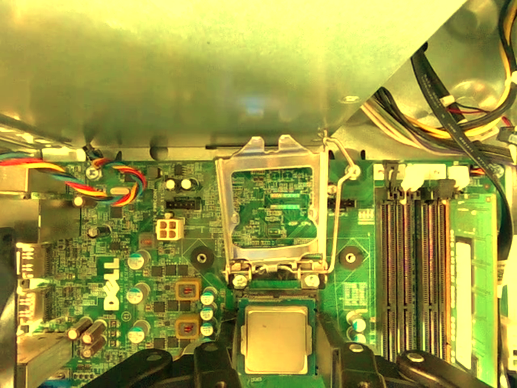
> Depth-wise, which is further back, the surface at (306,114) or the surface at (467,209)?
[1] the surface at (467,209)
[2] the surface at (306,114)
[1] the surface at (467,209)
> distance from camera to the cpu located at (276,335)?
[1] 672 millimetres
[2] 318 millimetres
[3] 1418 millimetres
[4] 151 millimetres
[4] 151 millimetres
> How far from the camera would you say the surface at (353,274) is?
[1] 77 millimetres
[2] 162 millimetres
[2] 162 millimetres
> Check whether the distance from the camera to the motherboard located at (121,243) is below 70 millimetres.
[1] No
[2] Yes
[1] No
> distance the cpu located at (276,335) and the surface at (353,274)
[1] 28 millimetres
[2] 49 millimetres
[2] 49 millimetres
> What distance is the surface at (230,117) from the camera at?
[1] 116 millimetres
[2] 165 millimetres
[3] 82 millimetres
[1] 116 millimetres
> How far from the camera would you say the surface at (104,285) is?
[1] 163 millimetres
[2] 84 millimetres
[1] 163 millimetres
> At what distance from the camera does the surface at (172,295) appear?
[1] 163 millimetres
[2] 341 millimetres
[1] 163 millimetres
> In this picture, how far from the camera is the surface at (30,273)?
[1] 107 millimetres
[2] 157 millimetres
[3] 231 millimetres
[2] 157 millimetres
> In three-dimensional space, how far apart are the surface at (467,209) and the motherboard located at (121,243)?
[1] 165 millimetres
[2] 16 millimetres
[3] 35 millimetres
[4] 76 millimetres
[1] 165 millimetres
